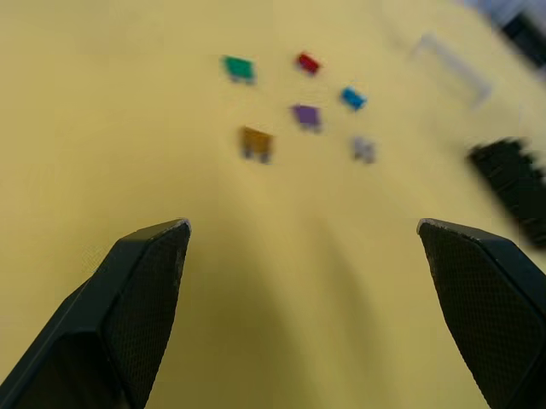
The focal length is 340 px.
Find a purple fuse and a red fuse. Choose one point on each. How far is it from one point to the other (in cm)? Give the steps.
Purple fuse: at (308, 117), depth: about 22.7 cm
Red fuse: at (305, 61), depth: about 25.9 cm
Difference in the image plane: about 5.2 cm
Depth difference = 25.9 - 22.7 = 3.2 cm
Straight-line distance = sqrt(difference in the image plane^2 + depth difference^2) = sqrt(5.2^2 + 3.2^2) = 6.1 cm
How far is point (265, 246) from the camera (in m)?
0.154
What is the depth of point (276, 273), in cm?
14.8
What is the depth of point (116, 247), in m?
0.072
